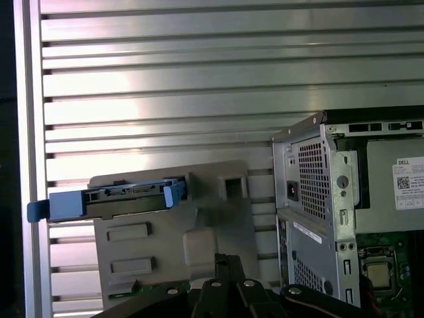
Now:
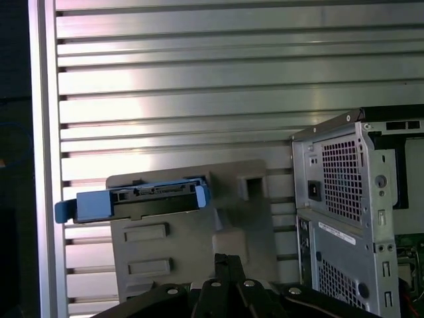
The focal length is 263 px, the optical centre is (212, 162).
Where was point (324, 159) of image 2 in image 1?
[300, 160]
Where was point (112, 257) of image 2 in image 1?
[95, 256]
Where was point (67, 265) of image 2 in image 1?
[52, 264]
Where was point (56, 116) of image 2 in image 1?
[41, 118]
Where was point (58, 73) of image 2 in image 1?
[43, 76]
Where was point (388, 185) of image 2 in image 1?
[350, 185]
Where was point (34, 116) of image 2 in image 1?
[19, 117]
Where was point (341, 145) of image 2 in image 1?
[313, 146]
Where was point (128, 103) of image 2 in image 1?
[112, 105]
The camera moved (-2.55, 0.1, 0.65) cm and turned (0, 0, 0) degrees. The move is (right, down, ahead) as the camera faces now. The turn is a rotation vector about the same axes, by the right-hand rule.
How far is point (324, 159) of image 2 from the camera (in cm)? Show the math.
Match in image 1: (300, 160)
Lens distortion: small
With the camera's turn undone = (300, 160) rotated by (0, 0, 0) degrees = (300, 160)
Parallax in x = 300 − 324 = -24 px
Pixels from centre = 300 − 212 = 88 px
Depth = (focal length × move right − pixels from centre × move ahead) / parallax = (263 × (-2.55) − 88 × 0.65) / (-24) = (-670.65 − 57.2) / (-24) = -727.85 / (-24) = 30.3 cm
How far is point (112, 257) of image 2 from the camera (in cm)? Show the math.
Match in image 1: (95, 256)
Lens distortion: small
With the camera's turn undone = (95, 256) rotated by (0, 0, 0) degrees = (95, 256)
Parallax in x = 95 − 112 = -17 px
Pixels from centre = 95 − 212 = -117 px
Depth = (focal length × move right − pixels from centre × move ahead) / parallax = (263 × (-2.55) − (-117) × 0.65) / (-17) = (-670.65 − (-76.05)) / (-17) = -594.6 / (-17) = 35.0 cm
